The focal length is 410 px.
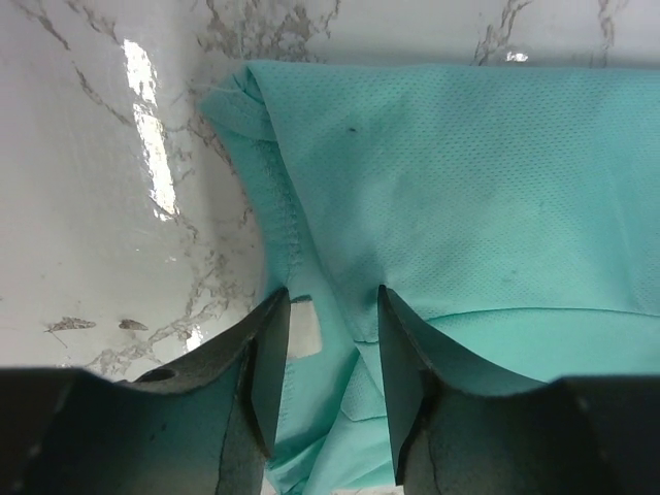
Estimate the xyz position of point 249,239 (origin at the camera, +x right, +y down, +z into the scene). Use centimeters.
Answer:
(-3.0, -0.3, 13.9)

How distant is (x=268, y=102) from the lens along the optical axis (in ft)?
0.36

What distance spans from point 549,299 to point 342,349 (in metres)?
0.09

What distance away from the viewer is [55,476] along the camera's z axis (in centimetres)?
3.3

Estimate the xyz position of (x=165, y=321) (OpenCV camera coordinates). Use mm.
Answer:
(-64, 27, 150)

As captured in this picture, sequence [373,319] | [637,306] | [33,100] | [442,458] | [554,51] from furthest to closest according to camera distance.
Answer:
[637,306]
[373,319]
[554,51]
[33,100]
[442,458]

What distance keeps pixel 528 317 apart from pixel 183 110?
154 millimetres

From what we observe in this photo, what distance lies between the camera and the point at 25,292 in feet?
0.43

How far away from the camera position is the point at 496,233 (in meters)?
0.14

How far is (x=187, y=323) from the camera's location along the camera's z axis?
15.3cm

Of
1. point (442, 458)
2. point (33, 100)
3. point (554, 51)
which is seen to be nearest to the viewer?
point (442, 458)

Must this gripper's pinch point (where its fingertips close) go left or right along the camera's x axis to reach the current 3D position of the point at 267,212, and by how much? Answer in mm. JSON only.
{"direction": "left", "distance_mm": 21}

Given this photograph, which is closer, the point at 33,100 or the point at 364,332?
the point at 33,100

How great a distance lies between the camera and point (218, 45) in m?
0.11

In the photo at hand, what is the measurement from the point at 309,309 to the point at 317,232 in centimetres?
3.7

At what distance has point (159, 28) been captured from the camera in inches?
4.00

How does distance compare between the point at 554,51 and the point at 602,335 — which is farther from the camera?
the point at 602,335

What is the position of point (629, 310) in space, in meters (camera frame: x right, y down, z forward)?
(0.133, 0.028, 0.180)

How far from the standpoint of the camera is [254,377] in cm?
9.0

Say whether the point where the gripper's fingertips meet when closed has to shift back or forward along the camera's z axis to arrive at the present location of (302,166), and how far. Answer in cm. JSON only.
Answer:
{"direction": "back", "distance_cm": 2.7}

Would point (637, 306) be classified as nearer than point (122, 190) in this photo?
No

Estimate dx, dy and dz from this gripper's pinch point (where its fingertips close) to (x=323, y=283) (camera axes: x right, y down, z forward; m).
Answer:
(-0.003, -0.006, 0.004)

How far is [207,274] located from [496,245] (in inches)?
4.14

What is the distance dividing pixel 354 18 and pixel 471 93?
1.58 inches

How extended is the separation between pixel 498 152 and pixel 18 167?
5.59 inches

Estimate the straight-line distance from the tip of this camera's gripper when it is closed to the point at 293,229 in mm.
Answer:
30

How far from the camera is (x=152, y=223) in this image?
0.423 feet
